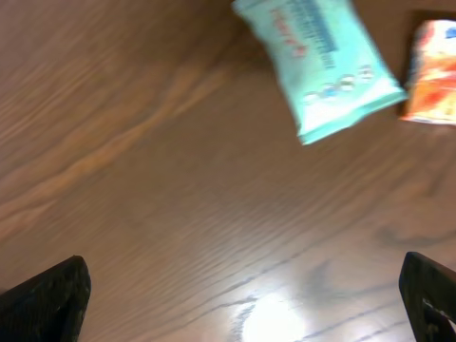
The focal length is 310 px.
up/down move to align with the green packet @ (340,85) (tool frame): Up: 0.03 m.
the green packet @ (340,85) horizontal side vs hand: Right.
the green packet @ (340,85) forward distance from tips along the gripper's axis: 0.17 m.
